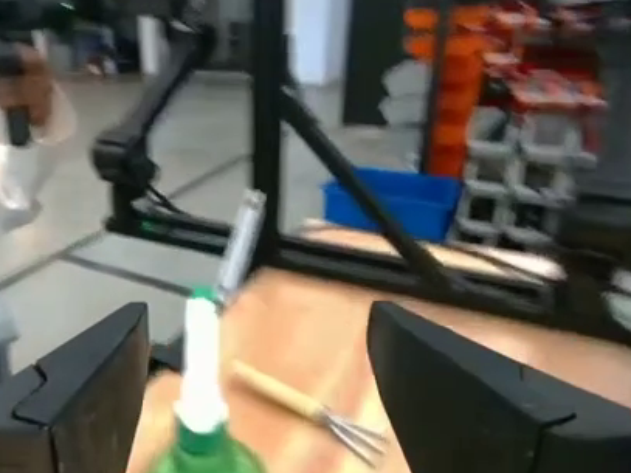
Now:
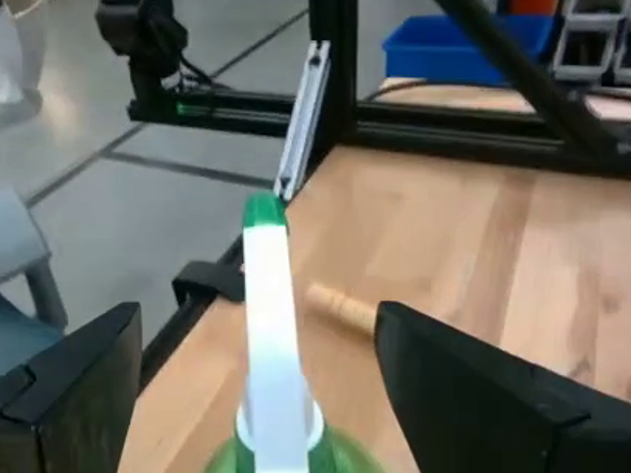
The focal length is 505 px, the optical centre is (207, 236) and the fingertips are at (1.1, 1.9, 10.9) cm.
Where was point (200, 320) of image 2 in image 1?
[154, 386]
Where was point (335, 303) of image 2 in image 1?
[253, 375]
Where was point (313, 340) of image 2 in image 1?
[235, 398]
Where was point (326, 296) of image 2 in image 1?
[247, 371]
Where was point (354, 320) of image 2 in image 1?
[265, 389]
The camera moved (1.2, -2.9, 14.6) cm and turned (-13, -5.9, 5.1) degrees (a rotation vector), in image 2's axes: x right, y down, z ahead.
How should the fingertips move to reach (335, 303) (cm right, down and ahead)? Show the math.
Match in image 1: (253, 375)
Lens distortion: small
Corrected for the turn = (253, 375) rotated by (13, 5.9, -5.1) degrees = (311, 252)
Shift in y = 252 - 303 = -51 px
Pixels from centre = 252 - 236 = 16 px
Depth = (focal length · move down - pixels from centre · move ahead) / shift = (505 · (-2.9) - 16 · 14.6) / (-51) = (-1464.5 - 233.6) / (-51) = -1698.1 / (-51) = 33.3 cm
Right of the camera = (x - centre x) · depth / focal length = (335 - 207) · 33.3 / 505 = 8.4 cm
Down from the camera = (y - centre y) · depth / focal length = (303 - 236) · 33.3 / 505 = 4.4 cm
From the fingertips = (right, down, depth) - fingertips = (8.4, 4.4, 33.3) - (1.1, 1.9, 10.9) = (7.3, 2.5, 22.4) cm
Would closing now pinch that exact spot? no
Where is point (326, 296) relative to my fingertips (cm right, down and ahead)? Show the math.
Match in image 1: (247, 371)
Lens distortion: small
Corrected for the turn = (247, 371) rotated by (13, 5.9, -5.1) degrees = (305, 248)
Shift in y = 248 - 296 = -48 px
Pixels from centre = 248 - 236 = 12 px
Depth = (focal length · move down - pixels from centre · move ahead) / shift = (505 · (-2.9) - 12 · 14.6) / (-48) = (-1464.5 - 175.2) / (-48) = -1639.7 / (-48) = 34.2 cm
Right of the camera = (x - centre x) · depth / focal length = (326 - 207) · 34.2 / 505 = 8.1 cm
Down from the camera = (y - centre y) · depth / focal length = (296 - 236) · 34.2 / 505 = 4.1 cm
From the fingertips = (right, down, depth) - fingertips = (8.1, 4.1, 34.2) - (1.1, 1.9, 10.9) = (7.0, 2.2, 23.3) cm
Would closing now pinch that exact spot? no
